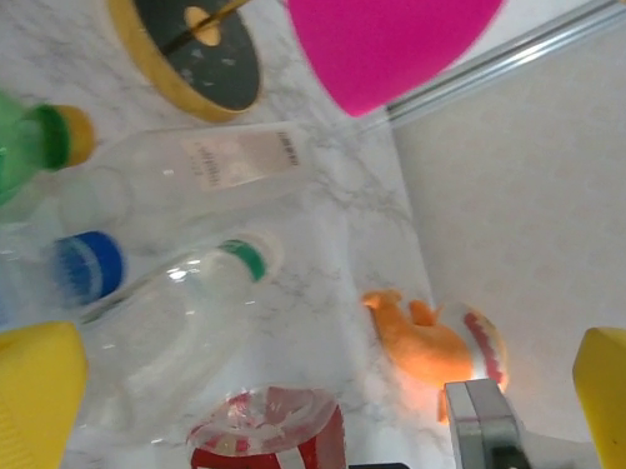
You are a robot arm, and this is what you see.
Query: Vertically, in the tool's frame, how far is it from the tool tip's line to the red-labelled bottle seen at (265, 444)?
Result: Down: 96 millimeters
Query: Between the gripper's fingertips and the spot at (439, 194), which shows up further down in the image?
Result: The gripper's fingertips
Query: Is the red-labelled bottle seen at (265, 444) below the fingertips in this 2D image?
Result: Yes
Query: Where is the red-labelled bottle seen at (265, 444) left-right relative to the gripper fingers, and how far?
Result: Left: 24 millimeters
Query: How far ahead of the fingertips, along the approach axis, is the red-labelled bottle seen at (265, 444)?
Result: 43 millimeters
